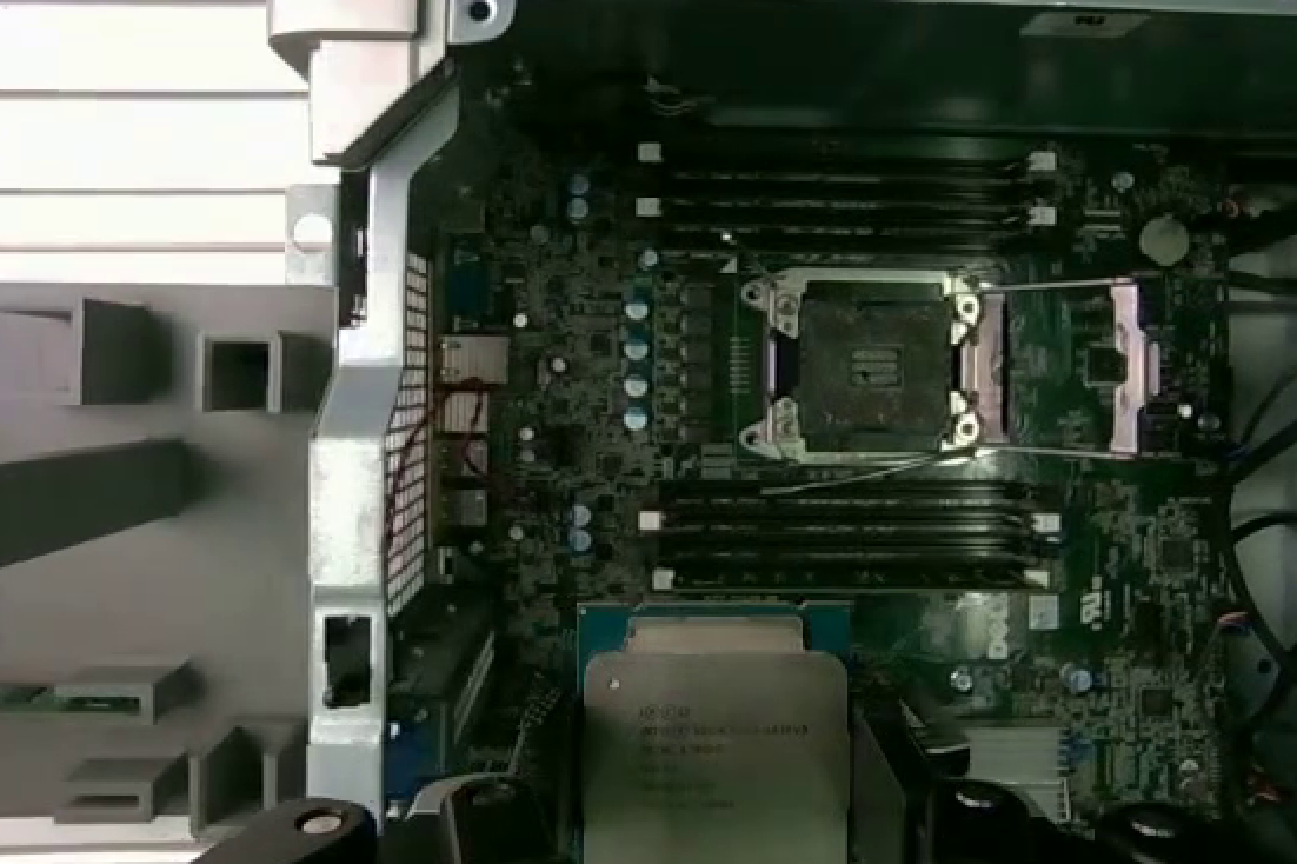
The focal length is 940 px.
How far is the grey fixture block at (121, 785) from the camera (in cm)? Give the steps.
True size ~ 2.2 cm
Endpoints: (121, 759), (121, 820)
Size in pixels = 820 - 759 = 61 px
Depth = focal length * true size / size in pixels = 940 * 2.2 / 61 = 33.9 cm
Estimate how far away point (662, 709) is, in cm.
14.9
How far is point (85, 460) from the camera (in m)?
0.301
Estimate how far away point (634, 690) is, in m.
0.149
